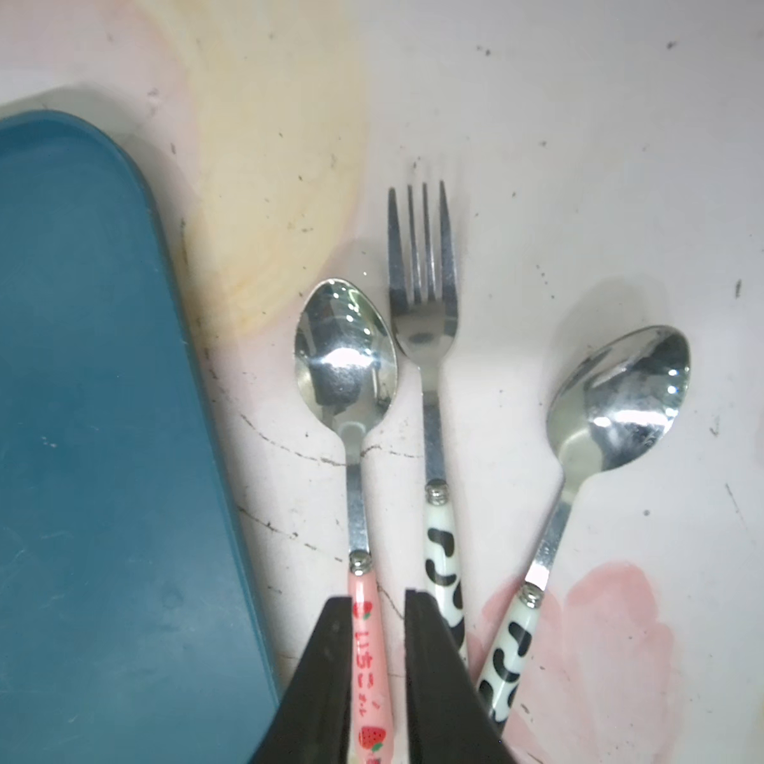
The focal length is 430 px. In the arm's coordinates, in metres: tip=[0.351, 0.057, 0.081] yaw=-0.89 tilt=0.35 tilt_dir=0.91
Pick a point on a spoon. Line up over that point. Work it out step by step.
Spoon: at (615, 407)
Going straight down, the gripper lands at: (391, 498)
Gap right in the image: about 0.069 m
Gap up in the image: about 0.036 m
Image right, in the arm's axes = (cos(yaw), sin(yaw)) = (cos(-0.89), sin(-0.89)) = (0.629, -0.777)
Image up, in the arm's axes = (-sin(yaw), cos(yaw)) = (0.777, 0.629)
Move = gap right * image right + gap up * image up = 0.069 * (0.629, -0.777) + 0.036 * (0.777, 0.629) = (0.071, -0.031) m
Target = tip + move = (0.351, 0.057) + (0.071, -0.031) = (0.422, 0.026) m
Distance to move = sqrt(0.071^2 + (-0.031)^2) = 0.077 m
Lined up before moving (within 0.02 m)? 0.077 >= 0.02, so no
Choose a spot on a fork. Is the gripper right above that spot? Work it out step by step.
Fork: at (424, 316)
Going straight down, the gripper lands at: (391, 498)
Gap right in the image: about 0.011 m
Gap up in the image: about 0.062 m
Image right, in the arm's axes = (cos(yaw), sin(yaw)) = (cos(-0.89), sin(-0.89)) = (0.629, -0.777)
Image up, in the arm's axes = (-sin(yaw), cos(yaw)) = (0.777, 0.629)
Move = gap right * image right + gap up * image up = 0.011 * (0.629, -0.777) + 0.062 * (0.777, 0.629) = (0.055, 0.030) m
Target = tip + move = (0.351, 0.057) + (0.055, 0.030) = (0.406, 0.087) m
Distance to move = sqrt(0.055^2 + 0.030^2) = 0.063 m
Lined up (within 0.02 m)? 0.063 >= 0.02, so no
